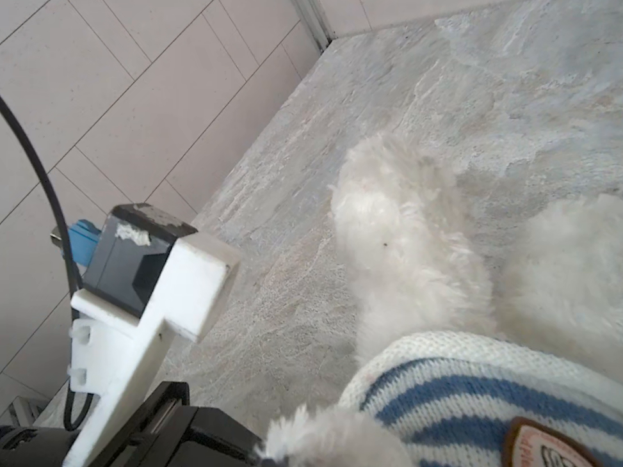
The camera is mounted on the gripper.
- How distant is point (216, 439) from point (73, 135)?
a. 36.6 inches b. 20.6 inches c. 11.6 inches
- b.
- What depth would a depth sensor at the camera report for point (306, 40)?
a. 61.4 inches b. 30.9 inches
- b.
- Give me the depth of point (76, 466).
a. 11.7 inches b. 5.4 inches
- b.
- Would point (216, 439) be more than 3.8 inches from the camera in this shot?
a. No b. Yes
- b.
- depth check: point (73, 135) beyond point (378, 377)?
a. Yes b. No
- a.
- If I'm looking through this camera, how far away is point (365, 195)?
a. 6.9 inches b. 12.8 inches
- a.
